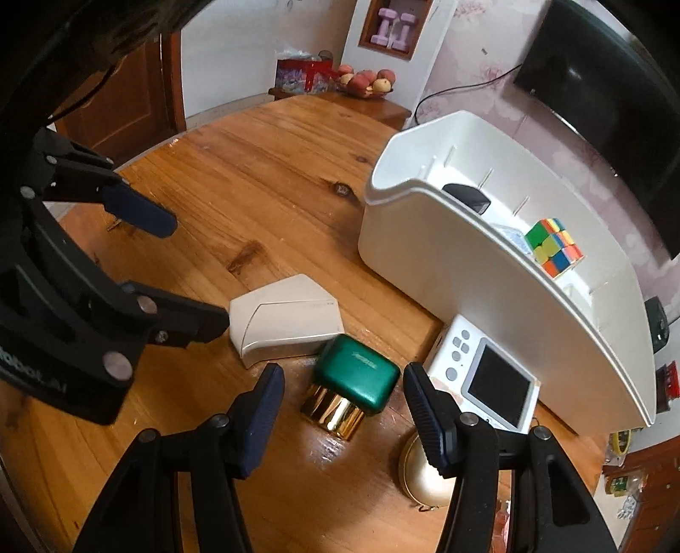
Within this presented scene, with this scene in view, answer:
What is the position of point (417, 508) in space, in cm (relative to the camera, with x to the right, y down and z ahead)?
(4.2, 11.9, 11.1)

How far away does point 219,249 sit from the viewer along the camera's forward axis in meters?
0.17

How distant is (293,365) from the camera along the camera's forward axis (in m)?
0.14

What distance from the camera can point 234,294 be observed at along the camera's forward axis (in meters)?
0.15

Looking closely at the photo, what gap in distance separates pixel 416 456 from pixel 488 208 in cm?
27.8

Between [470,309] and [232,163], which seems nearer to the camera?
[470,309]

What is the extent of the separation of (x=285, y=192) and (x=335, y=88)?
1002 mm

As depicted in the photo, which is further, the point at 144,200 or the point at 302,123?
the point at 302,123

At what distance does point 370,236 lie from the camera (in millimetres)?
154

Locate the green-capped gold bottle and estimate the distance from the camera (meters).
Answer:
(351, 389), 0.105 meters

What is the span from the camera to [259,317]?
12.5 centimetres

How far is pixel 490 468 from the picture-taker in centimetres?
5.1

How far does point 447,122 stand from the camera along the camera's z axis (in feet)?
0.61

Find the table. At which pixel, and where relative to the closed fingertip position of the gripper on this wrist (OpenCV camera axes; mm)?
(264, 179), offset (-73, -146, 82)

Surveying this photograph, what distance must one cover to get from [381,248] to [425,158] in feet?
0.38

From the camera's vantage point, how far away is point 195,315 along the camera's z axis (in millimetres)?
83

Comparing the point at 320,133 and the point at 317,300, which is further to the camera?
the point at 320,133

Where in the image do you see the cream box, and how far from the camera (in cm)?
[285,326], 12.6 cm

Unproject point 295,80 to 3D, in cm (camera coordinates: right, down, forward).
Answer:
(-18.1, -82.0, 71.0)

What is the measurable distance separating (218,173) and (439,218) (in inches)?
8.08
